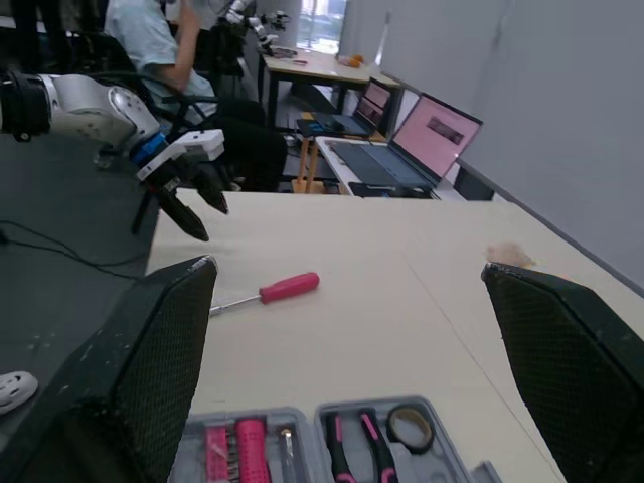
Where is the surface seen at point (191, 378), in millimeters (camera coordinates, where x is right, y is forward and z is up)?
(-28, 83, -29)

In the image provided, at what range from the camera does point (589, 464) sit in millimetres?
66

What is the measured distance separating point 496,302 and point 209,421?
31.4 cm

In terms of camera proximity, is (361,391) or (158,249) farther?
(158,249)

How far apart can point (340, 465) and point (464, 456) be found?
0.123m

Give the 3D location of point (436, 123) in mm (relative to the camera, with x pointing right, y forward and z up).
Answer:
(379, 1315, 403)

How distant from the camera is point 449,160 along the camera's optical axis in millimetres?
1198

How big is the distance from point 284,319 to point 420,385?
174 mm

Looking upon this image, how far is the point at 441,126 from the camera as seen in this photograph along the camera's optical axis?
1291 mm

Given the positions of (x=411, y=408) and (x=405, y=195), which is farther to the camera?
(x=405, y=195)

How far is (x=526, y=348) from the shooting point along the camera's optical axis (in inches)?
3.31

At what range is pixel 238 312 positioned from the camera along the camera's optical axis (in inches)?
18.81

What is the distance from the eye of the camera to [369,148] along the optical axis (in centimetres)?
140.7

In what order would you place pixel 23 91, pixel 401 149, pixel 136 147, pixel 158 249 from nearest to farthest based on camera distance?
pixel 23 91, pixel 136 147, pixel 158 249, pixel 401 149

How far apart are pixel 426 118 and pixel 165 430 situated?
56.36 inches

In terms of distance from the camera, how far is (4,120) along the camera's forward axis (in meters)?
0.372

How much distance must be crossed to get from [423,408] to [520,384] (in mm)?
323

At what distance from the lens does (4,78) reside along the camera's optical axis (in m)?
0.366

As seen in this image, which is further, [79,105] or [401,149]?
[401,149]

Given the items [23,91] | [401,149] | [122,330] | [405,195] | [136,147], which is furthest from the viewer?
[401,149]

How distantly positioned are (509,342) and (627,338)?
31 mm

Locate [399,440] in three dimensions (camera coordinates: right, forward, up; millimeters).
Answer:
(69, 350, -178)

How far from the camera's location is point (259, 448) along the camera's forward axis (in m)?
0.324
